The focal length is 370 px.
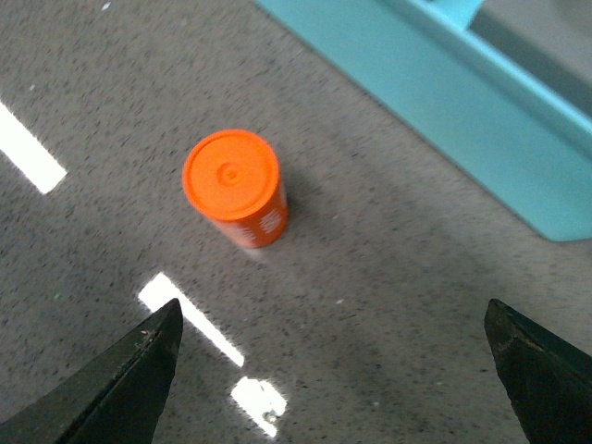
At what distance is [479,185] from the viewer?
24.9cm

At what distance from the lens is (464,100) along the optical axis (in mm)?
193

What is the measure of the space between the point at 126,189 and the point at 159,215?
0.105ft

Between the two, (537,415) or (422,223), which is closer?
(537,415)

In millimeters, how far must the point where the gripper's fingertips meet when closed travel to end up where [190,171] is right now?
105

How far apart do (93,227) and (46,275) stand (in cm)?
4.3

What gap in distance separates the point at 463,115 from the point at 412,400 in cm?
16.9

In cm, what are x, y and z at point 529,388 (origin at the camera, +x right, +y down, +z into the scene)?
(5.3, 3.7, 8.3)

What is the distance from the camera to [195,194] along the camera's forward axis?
0.559ft

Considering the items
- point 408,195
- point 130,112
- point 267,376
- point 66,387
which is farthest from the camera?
point 130,112

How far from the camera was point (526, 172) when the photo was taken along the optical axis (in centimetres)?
19.9

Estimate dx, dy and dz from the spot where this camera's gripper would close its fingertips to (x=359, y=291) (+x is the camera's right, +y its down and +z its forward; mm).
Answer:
(32, 19, 135)

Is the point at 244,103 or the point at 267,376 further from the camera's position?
the point at 244,103

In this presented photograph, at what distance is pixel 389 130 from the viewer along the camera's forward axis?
26.0 centimetres

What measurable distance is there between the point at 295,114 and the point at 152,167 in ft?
0.357

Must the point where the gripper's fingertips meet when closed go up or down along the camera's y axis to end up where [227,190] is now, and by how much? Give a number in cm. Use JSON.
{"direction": "up", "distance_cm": 3.9}

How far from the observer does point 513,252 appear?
23.8cm

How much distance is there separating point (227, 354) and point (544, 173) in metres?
0.206

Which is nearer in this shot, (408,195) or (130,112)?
(408,195)

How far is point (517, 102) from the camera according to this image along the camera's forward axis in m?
0.167

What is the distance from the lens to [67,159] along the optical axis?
26.3cm

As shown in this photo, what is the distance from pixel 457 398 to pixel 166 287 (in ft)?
0.634

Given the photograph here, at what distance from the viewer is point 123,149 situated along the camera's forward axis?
0.263 metres

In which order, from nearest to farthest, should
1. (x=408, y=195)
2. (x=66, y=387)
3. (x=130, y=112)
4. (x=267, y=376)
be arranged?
(x=66, y=387) < (x=267, y=376) < (x=408, y=195) < (x=130, y=112)

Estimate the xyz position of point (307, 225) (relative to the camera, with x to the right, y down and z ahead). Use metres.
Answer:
(0.007, -0.001, 0.246)

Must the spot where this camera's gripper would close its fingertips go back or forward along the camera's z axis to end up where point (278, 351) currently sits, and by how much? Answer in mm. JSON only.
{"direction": "forward", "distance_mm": 128}

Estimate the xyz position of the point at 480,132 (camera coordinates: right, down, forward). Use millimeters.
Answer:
(102, -52, 203)
